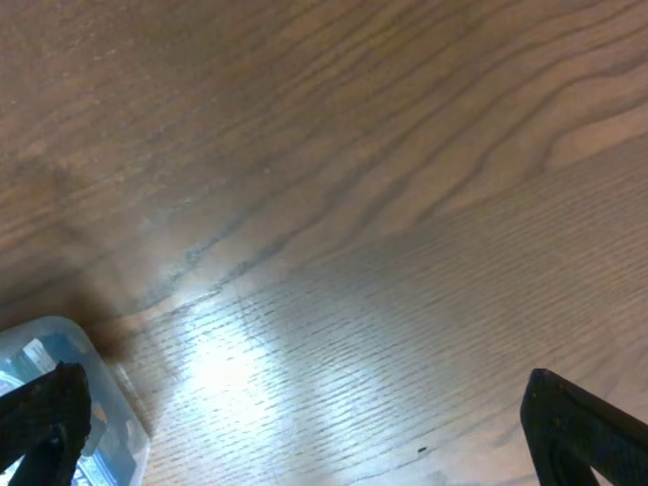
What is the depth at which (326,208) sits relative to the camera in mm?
244

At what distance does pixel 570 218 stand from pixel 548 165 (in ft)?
0.12

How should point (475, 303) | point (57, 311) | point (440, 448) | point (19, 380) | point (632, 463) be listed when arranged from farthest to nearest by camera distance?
point (440, 448) > point (475, 303) > point (57, 311) > point (19, 380) > point (632, 463)

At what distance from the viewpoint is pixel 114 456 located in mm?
229

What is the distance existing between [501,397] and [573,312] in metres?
0.07

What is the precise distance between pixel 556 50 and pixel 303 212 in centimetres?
15.9

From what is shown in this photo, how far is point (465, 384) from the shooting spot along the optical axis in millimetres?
289

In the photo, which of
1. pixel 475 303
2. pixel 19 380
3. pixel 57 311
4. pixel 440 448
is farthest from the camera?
pixel 440 448

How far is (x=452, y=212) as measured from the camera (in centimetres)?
25.4

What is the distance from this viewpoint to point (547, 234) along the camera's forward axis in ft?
0.87

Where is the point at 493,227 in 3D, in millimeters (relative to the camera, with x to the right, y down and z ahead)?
(99, -9, 259)

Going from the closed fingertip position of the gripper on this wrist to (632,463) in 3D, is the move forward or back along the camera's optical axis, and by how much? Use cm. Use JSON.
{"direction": "back", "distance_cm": 2.8}

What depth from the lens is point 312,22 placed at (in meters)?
0.21

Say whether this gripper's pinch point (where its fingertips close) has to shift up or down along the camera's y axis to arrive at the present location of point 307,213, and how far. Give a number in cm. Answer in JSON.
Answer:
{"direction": "up", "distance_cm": 5.1}

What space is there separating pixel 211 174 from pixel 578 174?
20.7 cm

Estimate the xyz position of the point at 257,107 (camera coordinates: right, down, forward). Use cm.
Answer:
(-3.5, -7.0, 22.4)

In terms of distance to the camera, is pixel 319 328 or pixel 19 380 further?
pixel 319 328

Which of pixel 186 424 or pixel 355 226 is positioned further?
pixel 186 424

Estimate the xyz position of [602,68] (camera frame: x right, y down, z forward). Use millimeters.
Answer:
(150, -94, 240)

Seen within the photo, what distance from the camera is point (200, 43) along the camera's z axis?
21.2 cm

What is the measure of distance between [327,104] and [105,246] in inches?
5.60

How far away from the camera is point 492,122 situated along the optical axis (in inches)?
9.49

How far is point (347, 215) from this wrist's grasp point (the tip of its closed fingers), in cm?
16.1

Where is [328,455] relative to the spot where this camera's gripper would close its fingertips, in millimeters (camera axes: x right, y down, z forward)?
(7, 108, 199)

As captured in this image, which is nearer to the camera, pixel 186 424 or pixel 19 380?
pixel 19 380

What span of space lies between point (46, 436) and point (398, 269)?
20.6 centimetres

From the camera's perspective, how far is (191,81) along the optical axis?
21.6 centimetres
